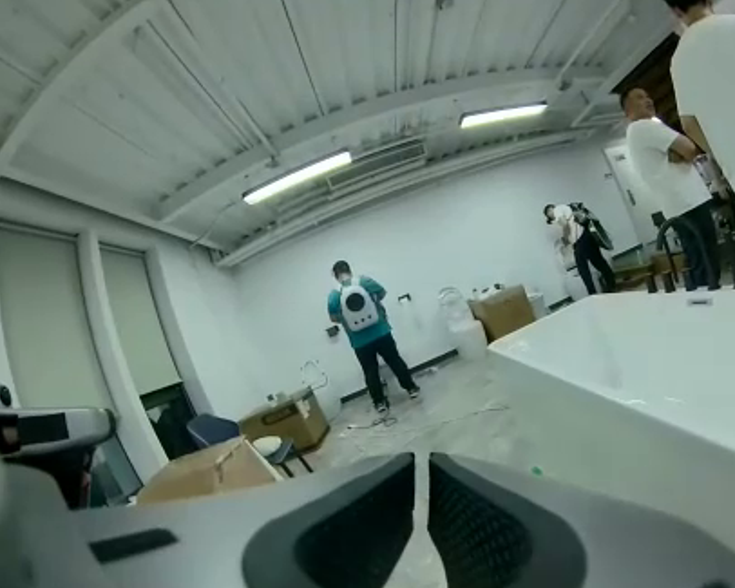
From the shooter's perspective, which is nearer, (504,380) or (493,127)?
(504,380)

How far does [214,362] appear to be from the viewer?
295.7 centimetres

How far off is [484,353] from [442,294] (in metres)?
1.019

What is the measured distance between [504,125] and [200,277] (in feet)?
15.556

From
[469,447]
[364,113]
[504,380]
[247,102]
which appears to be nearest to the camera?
[504,380]

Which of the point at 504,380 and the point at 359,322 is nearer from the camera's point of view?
the point at 504,380

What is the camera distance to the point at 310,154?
3.063m

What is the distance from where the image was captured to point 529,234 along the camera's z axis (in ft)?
12.492

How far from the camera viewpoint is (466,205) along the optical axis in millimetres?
3978

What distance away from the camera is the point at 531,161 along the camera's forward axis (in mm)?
3909

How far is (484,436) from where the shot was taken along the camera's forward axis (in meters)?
1.435

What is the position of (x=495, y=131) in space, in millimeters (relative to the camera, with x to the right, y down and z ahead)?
(1845, -2561, 3613)

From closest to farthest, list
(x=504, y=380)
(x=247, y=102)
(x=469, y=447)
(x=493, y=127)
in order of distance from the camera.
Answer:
(x=504, y=380), (x=469, y=447), (x=247, y=102), (x=493, y=127)

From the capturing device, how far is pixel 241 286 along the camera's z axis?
4.272 m

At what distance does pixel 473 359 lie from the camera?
10.393 ft

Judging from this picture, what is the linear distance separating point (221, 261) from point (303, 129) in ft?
7.390

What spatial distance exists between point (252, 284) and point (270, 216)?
1.078 meters

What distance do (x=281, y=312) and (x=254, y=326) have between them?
1.638 feet

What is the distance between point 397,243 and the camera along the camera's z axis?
4054 mm

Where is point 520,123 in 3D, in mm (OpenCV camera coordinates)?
(2213, -2691, 3459)

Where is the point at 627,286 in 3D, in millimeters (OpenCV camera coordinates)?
(3590, -190, 2797)

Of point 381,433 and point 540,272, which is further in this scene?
point 540,272

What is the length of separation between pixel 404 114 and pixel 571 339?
115.53 inches
